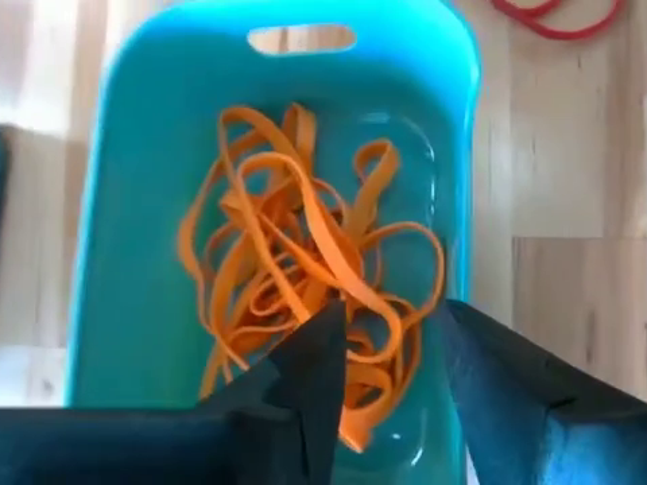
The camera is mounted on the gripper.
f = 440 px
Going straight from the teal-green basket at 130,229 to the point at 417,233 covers 0.092 m.
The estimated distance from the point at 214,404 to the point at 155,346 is 0.094 m.
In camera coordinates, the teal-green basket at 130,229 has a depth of 0.135 m.
